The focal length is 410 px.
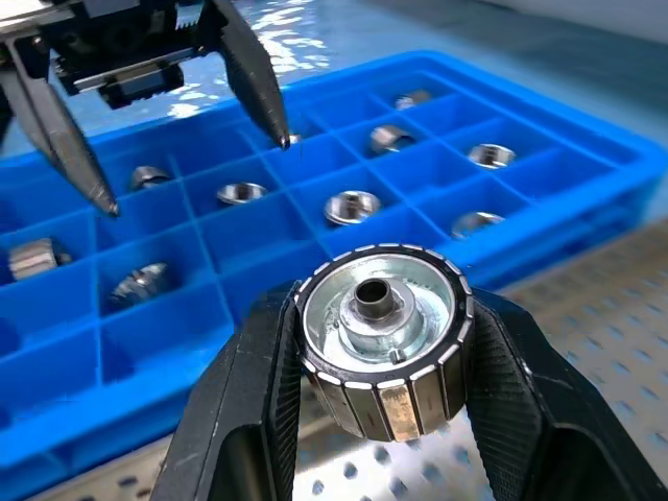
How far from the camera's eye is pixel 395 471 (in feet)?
0.523

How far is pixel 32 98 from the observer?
140 mm

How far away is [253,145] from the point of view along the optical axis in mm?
289

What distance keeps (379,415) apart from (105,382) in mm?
132

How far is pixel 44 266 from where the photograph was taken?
0.739 feet

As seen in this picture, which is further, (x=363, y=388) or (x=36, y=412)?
(x=36, y=412)

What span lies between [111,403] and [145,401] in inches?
0.45

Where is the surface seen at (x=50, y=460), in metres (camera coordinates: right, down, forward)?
(-0.089, 0.068, 0.132)

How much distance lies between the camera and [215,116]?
0.988 feet

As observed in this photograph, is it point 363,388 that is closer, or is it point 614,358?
point 363,388

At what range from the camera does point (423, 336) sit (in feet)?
0.266

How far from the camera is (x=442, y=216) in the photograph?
0.775 ft

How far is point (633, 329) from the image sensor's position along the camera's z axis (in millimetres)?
196

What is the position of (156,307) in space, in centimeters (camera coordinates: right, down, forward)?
(-7.8, 2.6, 18.9)

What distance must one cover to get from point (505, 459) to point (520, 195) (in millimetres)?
181

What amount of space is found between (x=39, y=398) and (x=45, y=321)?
0.050 meters

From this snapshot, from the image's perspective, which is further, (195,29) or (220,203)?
(220,203)

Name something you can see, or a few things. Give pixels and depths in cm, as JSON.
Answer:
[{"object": "compartment already taken", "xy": [352, 207], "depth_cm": 24.2}, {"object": "roller", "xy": [381, 334], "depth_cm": 7.8}]
